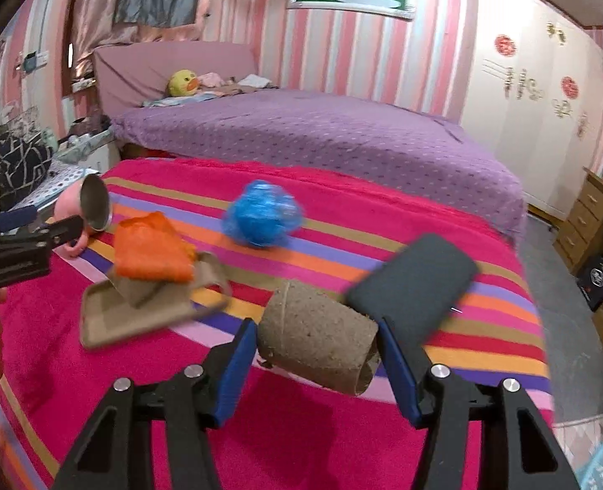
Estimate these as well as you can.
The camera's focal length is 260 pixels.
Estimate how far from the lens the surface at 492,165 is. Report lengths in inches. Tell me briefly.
The surface at 492,165 is at a depth of 30.6 inches.
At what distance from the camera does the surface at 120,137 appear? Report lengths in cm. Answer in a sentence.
The z-distance from the camera to the surface at 120,137 is 109.7 centimetres.
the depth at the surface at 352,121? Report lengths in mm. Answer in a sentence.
Measured from the camera, the surface at 352,121 is 965 millimetres away.
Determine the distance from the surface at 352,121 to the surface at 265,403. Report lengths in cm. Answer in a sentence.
Measured in 3D, the distance from the surface at 352,121 to the surface at 265,403 is 105.2 centimetres.
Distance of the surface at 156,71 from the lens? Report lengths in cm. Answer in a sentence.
Along the camera's viewing axis, the surface at 156,71 is 133.5 centimetres out.
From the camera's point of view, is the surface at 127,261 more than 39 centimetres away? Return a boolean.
False
